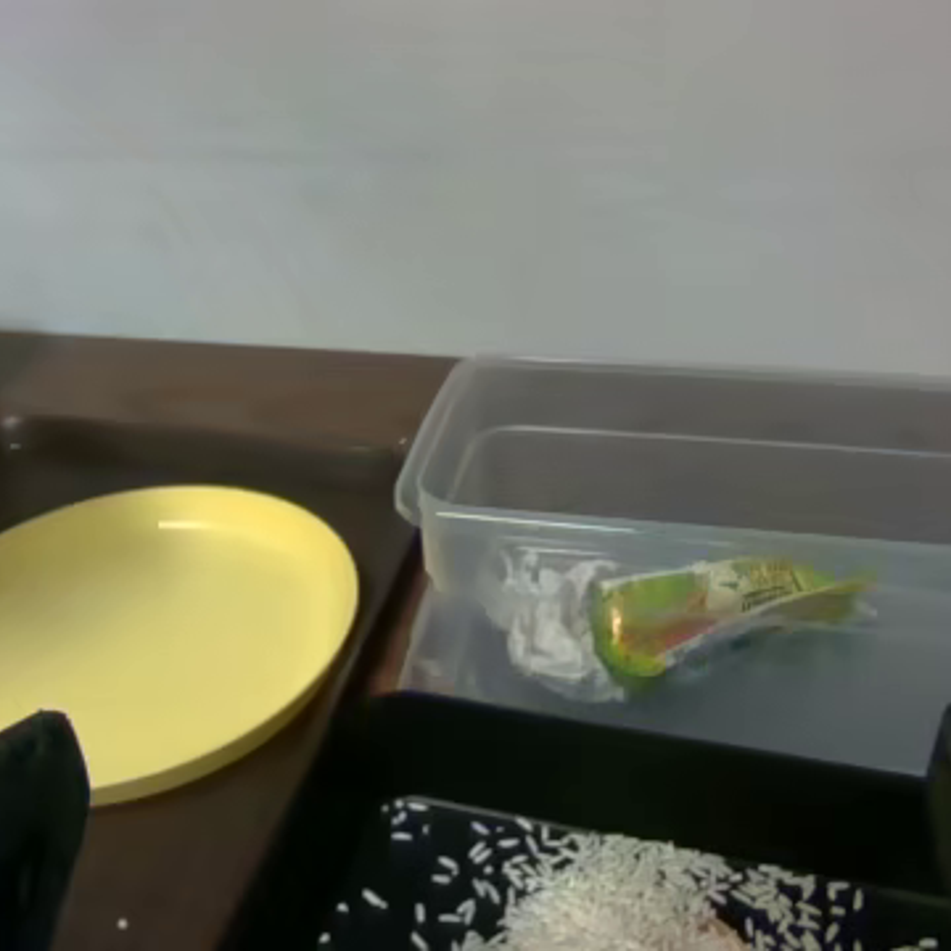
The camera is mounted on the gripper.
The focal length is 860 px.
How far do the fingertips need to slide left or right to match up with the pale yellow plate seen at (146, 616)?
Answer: Left by 14.8 cm.
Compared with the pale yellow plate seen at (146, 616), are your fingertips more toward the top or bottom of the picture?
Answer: Bottom.
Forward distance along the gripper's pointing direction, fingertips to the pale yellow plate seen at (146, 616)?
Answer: 23.5 cm.
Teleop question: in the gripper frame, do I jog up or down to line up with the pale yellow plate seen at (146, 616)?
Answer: Down.
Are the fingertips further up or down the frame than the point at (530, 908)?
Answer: Up.
